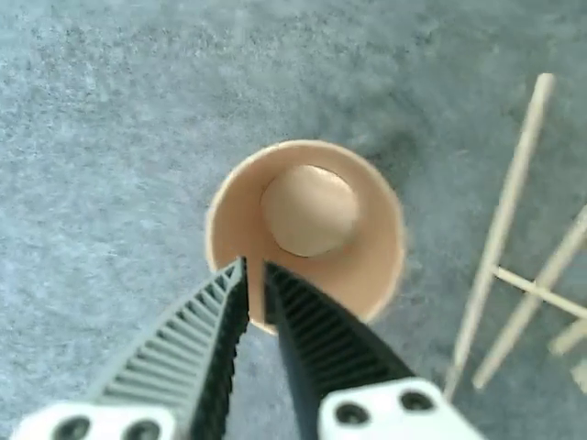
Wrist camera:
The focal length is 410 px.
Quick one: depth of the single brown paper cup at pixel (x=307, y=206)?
227 mm
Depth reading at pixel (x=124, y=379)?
84 mm
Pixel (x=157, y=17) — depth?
229 mm
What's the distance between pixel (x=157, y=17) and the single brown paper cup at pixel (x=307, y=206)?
133 mm
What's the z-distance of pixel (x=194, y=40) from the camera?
229 mm
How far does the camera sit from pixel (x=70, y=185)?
245 mm
